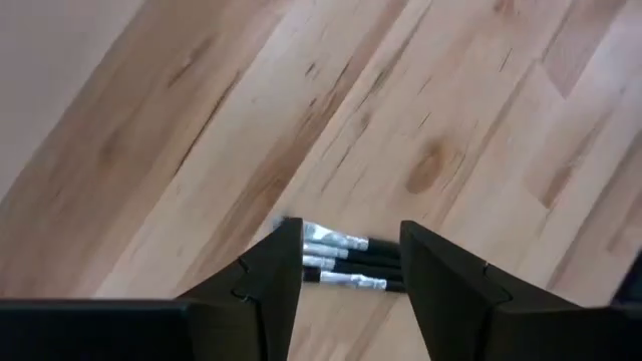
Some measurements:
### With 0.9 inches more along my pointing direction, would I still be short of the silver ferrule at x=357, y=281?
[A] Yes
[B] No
[A]

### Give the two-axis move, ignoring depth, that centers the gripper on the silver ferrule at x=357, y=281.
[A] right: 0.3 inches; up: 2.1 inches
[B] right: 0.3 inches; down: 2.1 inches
[B]

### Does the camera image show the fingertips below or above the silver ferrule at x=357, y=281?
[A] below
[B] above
[B]

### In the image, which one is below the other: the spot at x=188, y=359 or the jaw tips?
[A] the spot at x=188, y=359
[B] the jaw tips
[A]

